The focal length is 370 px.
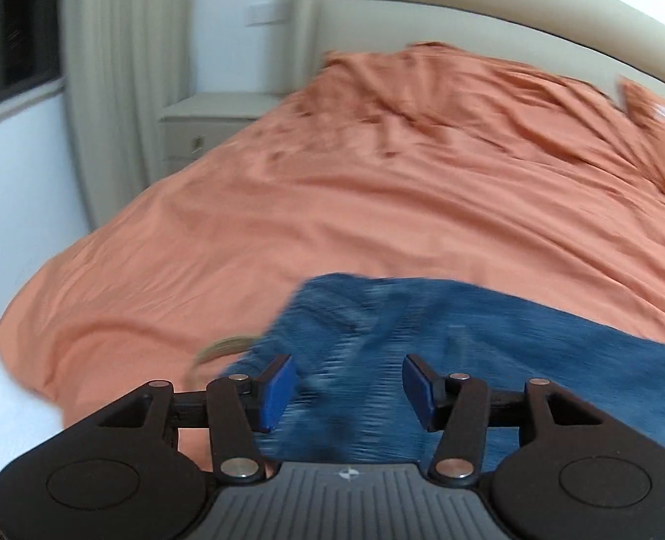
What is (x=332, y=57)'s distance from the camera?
3.070ft

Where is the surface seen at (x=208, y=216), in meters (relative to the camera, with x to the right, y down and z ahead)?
(-0.145, -0.063, 0.410)

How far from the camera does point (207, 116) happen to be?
1.092m

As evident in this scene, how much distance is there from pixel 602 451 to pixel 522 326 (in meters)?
0.241

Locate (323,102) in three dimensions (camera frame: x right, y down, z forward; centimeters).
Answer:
(-2.6, -43.4, 88.1)

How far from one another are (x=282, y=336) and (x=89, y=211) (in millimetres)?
1110

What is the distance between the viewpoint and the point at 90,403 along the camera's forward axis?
21.6cm

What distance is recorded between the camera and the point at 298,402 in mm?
226

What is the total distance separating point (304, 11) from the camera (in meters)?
1.021

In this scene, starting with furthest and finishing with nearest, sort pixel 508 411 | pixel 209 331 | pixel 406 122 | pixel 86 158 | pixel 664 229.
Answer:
1. pixel 86 158
2. pixel 406 122
3. pixel 664 229
4. pixel 209 331
5. pixel 508 411

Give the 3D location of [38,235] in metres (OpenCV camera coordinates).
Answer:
(-0.954, -0.113, 0.902)

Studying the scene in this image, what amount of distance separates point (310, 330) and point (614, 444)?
0.738 ft

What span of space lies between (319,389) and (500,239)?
0.305 meters

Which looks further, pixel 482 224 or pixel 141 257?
pixel 482 224

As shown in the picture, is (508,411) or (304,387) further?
(304,387)

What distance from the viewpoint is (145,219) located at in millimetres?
396

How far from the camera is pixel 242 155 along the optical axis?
0.573 m

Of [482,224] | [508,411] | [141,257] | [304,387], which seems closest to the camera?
[508,411]

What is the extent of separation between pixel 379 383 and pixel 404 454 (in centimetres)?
5.6

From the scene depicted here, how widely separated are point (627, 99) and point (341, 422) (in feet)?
4.316

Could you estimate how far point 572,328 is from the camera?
0.266m

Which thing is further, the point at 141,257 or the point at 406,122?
the point at 406,122

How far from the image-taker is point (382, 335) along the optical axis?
10.59 inches
